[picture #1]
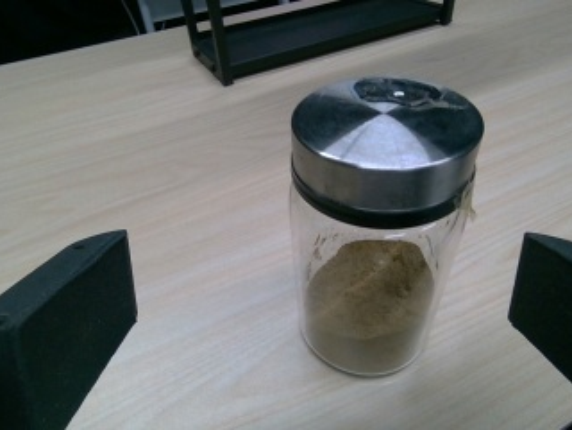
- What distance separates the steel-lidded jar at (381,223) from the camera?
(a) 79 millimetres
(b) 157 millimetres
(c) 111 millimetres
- c
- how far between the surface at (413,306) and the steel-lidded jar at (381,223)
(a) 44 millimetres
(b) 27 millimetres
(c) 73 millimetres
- a
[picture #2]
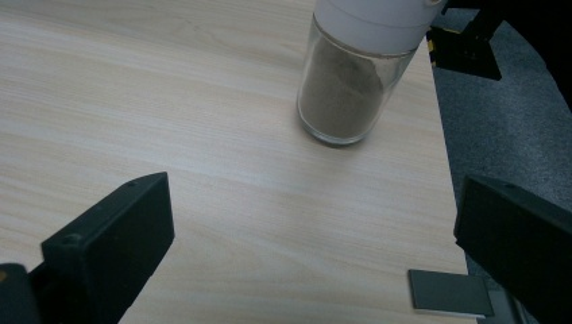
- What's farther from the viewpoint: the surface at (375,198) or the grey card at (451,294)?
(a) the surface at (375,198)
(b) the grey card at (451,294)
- a
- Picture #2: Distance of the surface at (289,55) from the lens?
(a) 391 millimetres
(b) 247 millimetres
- b
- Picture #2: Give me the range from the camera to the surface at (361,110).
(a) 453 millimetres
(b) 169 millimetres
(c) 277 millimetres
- b
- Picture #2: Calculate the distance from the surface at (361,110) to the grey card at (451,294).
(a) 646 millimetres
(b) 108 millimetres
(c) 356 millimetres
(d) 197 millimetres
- b
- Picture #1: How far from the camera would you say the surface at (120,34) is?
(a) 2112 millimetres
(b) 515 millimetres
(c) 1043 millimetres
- a
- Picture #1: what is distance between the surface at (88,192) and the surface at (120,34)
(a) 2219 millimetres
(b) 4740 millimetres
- a
